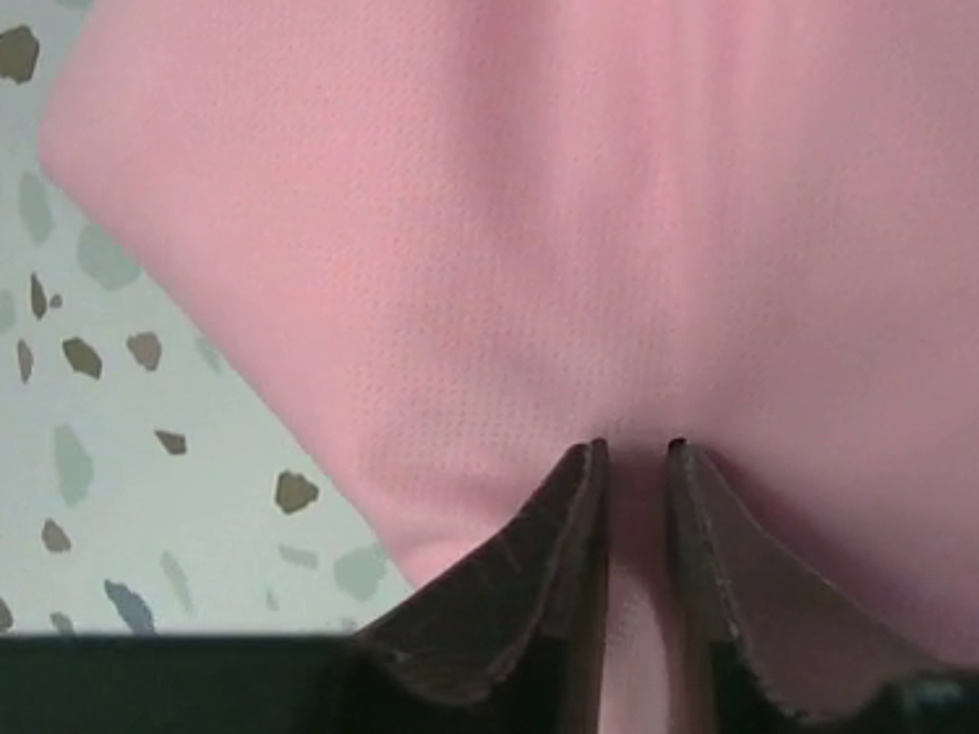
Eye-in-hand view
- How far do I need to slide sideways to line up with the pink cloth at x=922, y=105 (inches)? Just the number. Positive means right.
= +1.3
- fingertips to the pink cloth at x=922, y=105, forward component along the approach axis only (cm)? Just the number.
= 1.6
